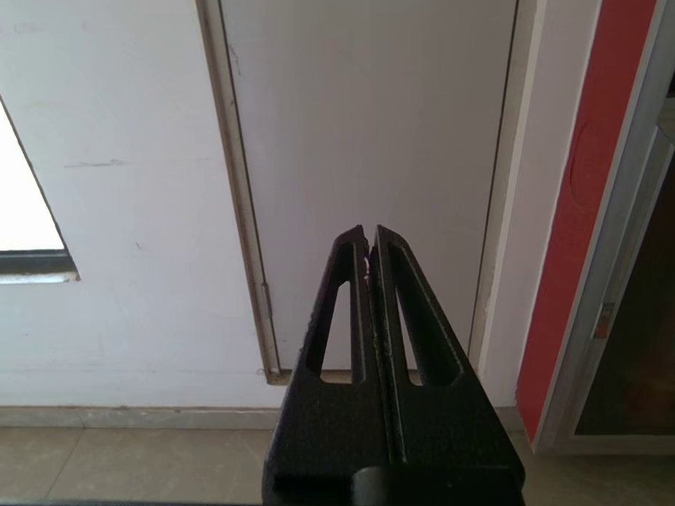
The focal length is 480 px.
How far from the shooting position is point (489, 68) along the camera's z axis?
0.865m

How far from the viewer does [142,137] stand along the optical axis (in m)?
0.935

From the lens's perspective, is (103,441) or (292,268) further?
(103,441)

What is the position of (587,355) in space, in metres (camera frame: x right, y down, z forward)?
(0.484, 0.200, 0.929)

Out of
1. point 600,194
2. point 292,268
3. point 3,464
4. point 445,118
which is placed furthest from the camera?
point 3,464

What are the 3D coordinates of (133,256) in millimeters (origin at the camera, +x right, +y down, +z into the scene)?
(-478, 7, 1098)

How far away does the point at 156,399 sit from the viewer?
1386mm

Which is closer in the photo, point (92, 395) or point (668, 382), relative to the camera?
point (668, 382)

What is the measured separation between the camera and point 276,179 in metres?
1.006

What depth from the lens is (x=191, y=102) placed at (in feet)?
2.932

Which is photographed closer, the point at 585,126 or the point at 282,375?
the point at 585,126

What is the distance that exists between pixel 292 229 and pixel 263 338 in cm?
34.1

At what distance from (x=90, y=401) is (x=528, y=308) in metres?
1.272

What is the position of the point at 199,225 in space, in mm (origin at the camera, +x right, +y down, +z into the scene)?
(-306, -61, 1042)

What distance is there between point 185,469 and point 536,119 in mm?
1236

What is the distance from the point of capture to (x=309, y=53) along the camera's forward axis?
2.843ft

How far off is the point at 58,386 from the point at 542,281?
136.6cm

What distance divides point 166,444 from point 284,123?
1012 millimetres

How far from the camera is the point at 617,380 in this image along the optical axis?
973 mm

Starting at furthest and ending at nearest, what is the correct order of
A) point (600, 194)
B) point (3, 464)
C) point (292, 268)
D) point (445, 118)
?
point (3, 464), point (292, 268), point (445, 118), point (600, 194)

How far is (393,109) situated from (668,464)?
44.79 inches

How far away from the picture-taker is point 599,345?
36.04 inches

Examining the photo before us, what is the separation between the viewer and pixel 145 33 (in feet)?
2.723
